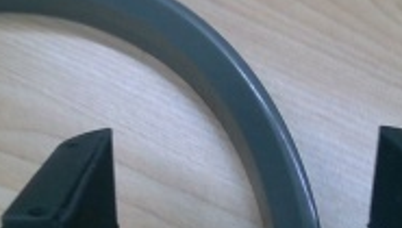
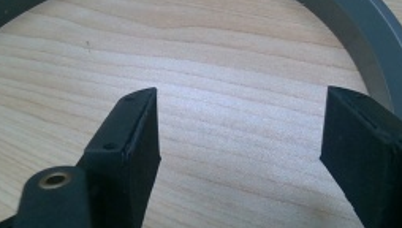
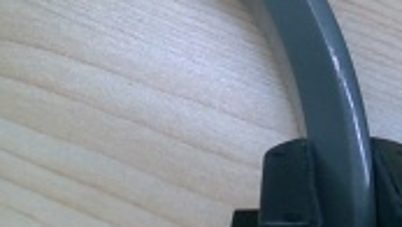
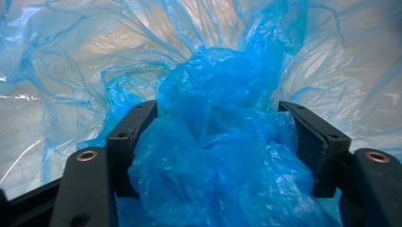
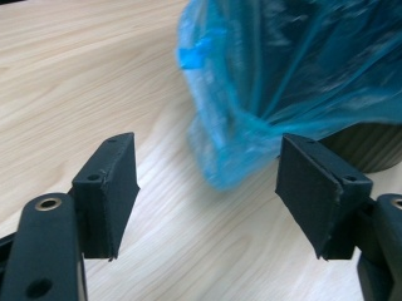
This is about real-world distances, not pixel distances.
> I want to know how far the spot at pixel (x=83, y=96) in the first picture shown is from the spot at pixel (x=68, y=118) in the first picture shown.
0.4 inches
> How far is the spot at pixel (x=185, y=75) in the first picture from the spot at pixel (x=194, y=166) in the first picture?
1.3 inches
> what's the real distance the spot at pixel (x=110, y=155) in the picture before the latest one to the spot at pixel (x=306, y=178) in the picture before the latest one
2.7 inches
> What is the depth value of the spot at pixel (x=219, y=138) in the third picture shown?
5.1 inches
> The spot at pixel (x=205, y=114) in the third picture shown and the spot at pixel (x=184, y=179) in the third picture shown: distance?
0.7 inches
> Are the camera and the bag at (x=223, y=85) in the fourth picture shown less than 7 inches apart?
yep
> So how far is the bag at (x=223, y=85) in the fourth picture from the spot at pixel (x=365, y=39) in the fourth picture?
5.0 inches
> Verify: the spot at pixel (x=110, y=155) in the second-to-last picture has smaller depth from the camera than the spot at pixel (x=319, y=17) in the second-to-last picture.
yep
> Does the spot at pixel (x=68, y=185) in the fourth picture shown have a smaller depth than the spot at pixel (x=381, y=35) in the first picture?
yep
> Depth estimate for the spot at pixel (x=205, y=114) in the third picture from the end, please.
5.3 inches
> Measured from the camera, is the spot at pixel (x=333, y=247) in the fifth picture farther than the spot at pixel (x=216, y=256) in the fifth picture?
nope
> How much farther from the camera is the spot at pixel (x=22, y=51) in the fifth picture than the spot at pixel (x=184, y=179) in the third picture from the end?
6.7 inches
